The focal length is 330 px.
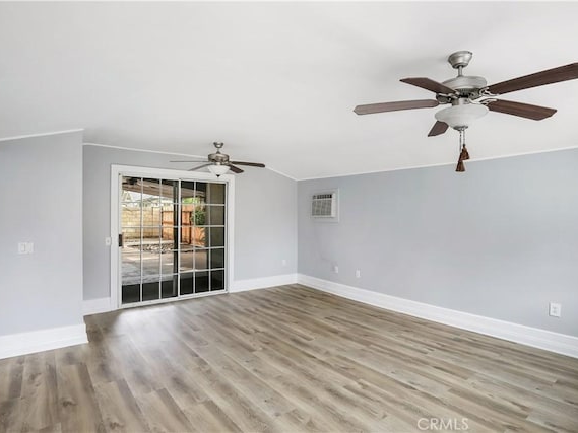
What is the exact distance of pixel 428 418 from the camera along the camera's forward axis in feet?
7.51

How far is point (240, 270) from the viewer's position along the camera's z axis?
20.1 feet

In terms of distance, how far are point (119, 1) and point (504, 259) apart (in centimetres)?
423

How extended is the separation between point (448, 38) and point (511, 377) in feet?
9.26

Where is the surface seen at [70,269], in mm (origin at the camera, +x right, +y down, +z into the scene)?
(-2393, 580, 3681)

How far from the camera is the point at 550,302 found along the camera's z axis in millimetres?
3409

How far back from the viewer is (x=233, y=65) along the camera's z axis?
2.31 meters

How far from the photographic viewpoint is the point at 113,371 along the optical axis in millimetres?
3009

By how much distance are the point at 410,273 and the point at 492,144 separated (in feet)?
6.69

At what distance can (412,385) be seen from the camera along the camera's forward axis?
8.93 ft

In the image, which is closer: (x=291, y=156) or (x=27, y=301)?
(x=27, y=301)

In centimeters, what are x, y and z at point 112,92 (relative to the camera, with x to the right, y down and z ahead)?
(-144, -101, 273)

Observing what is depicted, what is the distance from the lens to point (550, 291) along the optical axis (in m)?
3.41

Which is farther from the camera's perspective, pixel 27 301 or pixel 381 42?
pixel 27 301

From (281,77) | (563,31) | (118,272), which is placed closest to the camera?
(563,31)

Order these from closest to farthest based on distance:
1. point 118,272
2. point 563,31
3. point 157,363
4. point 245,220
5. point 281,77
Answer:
1. point 563,31
2. point 281,77
3. point 157,363
4. point 118,272
5. point 245,220

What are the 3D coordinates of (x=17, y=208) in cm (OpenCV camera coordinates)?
(-276, -8, 343)

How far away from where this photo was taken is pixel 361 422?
225 cm

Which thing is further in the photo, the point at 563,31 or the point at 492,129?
the point at 492,129

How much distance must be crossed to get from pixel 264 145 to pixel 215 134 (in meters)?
0.79

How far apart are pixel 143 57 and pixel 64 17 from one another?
1.71 ft

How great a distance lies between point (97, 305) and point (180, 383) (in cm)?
270

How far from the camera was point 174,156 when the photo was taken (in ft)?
17.8
